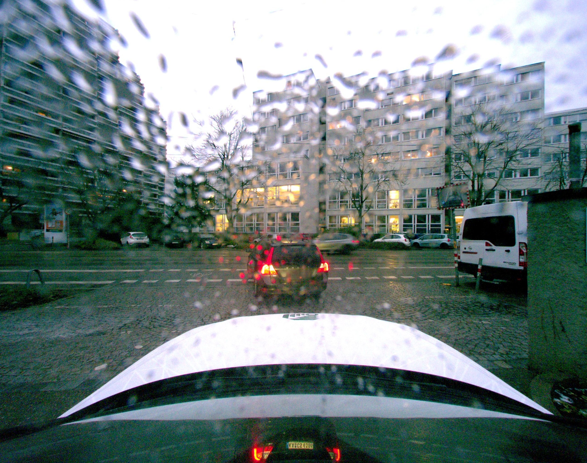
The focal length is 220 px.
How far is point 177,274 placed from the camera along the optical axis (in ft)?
27.7

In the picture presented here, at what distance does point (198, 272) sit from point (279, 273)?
5.16 metres

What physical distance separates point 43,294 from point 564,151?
9776mm

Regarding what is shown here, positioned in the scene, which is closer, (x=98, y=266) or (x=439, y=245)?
(x=98, y=266)

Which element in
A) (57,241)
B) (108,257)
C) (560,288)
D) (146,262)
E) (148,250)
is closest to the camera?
(560,288)

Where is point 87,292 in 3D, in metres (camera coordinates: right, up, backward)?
(-5.80, -1.69, -6.04)

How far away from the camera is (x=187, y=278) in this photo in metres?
7.81

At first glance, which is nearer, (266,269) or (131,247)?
(266,269)

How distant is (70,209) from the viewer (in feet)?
61.9

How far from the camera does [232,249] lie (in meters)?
19.3

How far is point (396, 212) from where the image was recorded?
33.0 metres

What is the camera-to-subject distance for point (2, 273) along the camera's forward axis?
8.31 meters

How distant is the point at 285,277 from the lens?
5.05m

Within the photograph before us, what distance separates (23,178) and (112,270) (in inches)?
1672

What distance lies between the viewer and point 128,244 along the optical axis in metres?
19.8

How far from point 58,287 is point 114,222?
2483 cm

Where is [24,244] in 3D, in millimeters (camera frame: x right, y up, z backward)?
(-27648, -1431, -22256)

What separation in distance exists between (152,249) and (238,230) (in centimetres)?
1564

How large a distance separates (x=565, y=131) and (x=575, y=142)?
0.17 metres

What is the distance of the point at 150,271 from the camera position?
9.12m

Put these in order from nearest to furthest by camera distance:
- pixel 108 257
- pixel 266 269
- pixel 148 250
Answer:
1. pixel 266 269
2. pixel 108 257
3. pixel 148 250

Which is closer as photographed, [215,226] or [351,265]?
[351,265]

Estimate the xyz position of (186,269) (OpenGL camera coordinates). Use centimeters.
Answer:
(-476, -166, -940)
